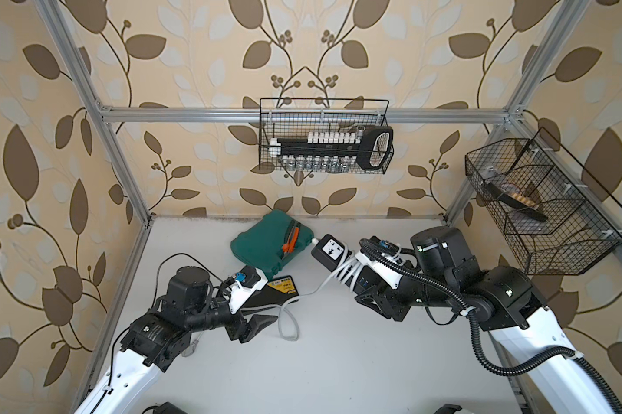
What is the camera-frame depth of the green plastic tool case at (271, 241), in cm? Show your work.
Actual size ≈ 23.1 cm
Edge pixels: (243, 261), (299, 221)
Size in the image = √((299 - 243)² + (261 - 221)²) = 69 px
Focal length ≈ 320 px
Distance from the camera = focal length · actual size / size in the image = 320 · 23.1 / 69 = 107.1 cm
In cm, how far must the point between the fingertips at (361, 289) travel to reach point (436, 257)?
20.6
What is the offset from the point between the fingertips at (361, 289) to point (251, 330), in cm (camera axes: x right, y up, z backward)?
-22.2, -7.2, 5.1
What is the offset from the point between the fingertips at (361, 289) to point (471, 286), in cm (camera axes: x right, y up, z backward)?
8.8, 3.3, 22.7
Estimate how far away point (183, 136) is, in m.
1.008
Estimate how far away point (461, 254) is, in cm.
45.9
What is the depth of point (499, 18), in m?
0.767
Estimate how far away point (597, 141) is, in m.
0.689
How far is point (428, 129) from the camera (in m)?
0.990
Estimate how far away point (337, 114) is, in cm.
91.3
